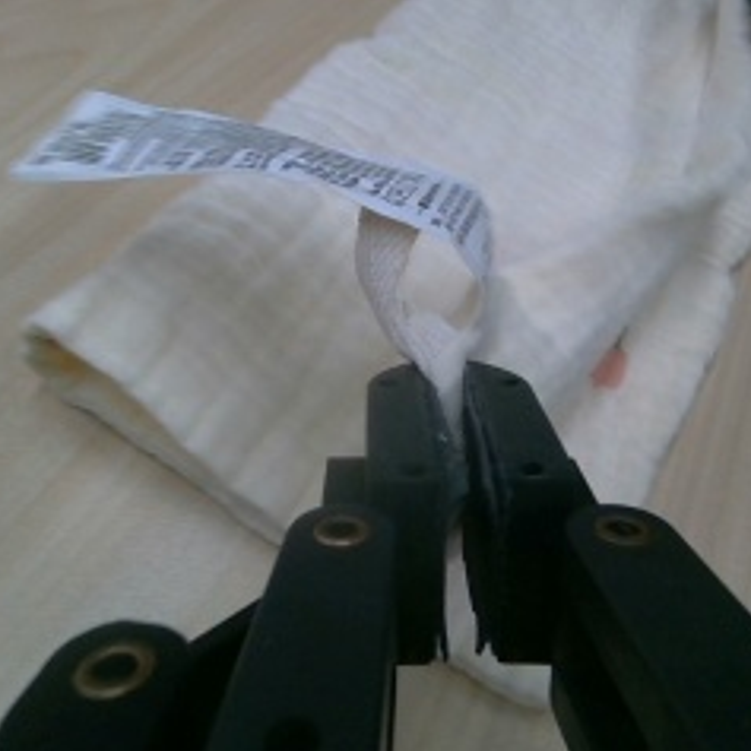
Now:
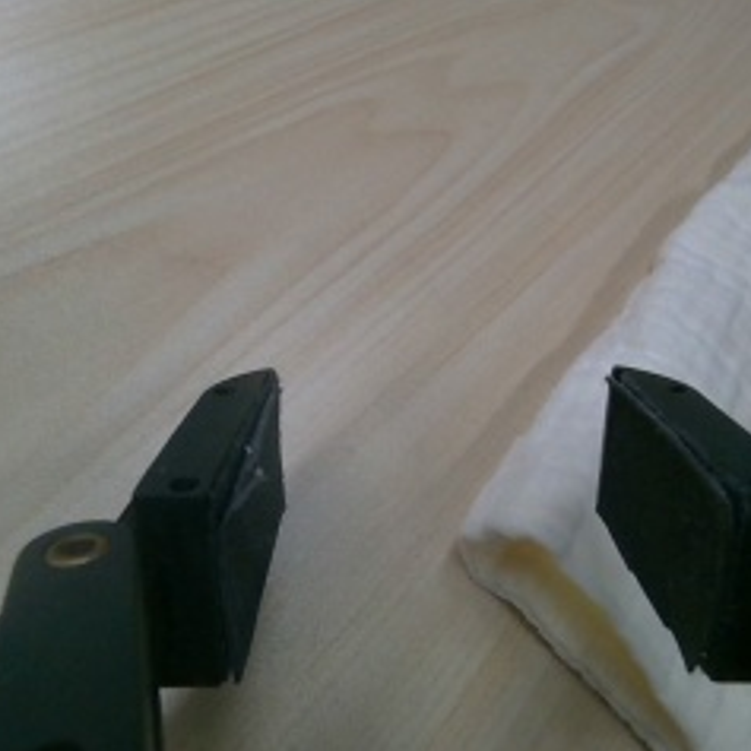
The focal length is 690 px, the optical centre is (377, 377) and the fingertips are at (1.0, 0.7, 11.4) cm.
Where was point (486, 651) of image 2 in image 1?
[70, 454]
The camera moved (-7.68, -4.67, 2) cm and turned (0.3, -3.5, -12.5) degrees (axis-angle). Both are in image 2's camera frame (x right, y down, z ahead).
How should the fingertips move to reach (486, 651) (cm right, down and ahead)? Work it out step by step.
In image 1: (70, 454)
Lens distortion: small
Corrected for the turn = (70, 454) rotated by (-0.3, 3.5, 12.5) degrees = (109, 394)
Shift in x = 109 - 486 = -377 px
Pixels from centre = 109 - 377 = -268 px
Depth = (focal length * move right - pixels from centre * move ahead) / shift = (690 * (-7.68) - (-268) * 2) / (-377) = (-5299.2 - (-536)) / (-377) = -4763.2 / (-377) = 12.6 cm
Right of the camera = (x - centre x) * depth / focal length = (486 - 377) * 12.6 / 690 = 2.0 cm
Down from the camera = (y - centre y) * depth / focal length = (651 - 377) * 12.6 / 690 = 5.0 cm
From the fingertips = (right, down, depth) - fingertips = (2.0, 5.0, 12.6) - (1.0, 0.7, 11.4) = (1.0, 4.3, 1.2) cm
Would closing now pinch that exact spot? no
